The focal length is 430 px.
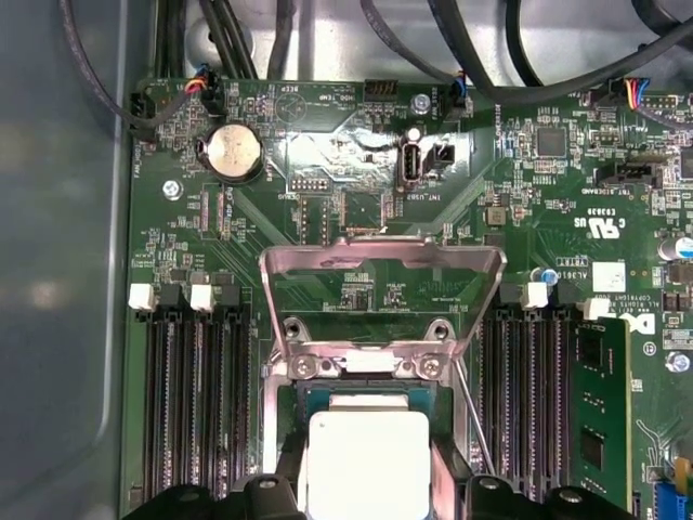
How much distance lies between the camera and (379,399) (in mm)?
156

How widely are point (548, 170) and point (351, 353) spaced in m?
0.106

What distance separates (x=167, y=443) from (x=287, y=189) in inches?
4.16

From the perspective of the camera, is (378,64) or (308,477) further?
(378,64)

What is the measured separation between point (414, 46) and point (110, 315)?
0.164 m

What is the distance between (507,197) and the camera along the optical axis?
0.167m

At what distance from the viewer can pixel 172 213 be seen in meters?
0.165

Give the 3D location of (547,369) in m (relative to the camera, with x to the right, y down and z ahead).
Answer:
(0.077, 0.039, 0.161)

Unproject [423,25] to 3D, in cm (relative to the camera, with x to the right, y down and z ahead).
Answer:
(3.4, -10.5, 18.5)

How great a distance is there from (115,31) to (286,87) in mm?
64

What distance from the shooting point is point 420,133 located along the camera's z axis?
0.552ft

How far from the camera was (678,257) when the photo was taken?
0.164m

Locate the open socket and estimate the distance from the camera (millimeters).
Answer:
(363, 366), 158 millimeters

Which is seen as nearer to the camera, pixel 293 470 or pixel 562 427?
pixel 293 470

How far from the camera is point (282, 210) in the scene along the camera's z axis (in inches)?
6.53

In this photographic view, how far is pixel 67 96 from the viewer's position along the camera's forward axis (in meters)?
0.130

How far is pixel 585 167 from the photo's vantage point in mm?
170

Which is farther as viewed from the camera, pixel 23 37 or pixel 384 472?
pixel 384 472
